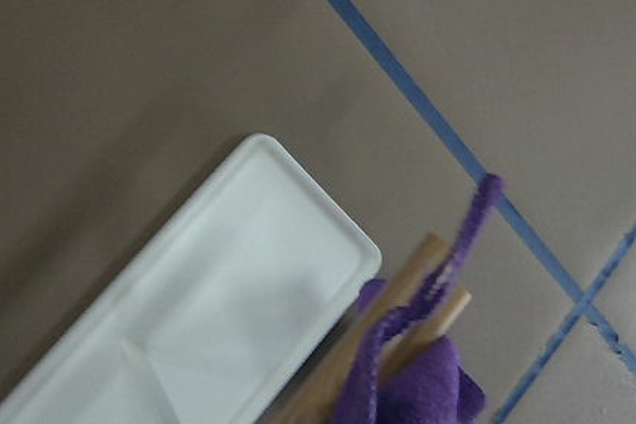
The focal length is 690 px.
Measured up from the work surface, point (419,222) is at zero millimetres.
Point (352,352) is one hundred seventy-one millimetres above the work surface.
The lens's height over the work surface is three hundred twenty-nine millimetres.
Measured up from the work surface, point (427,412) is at one hundred ninety-two millimetres.
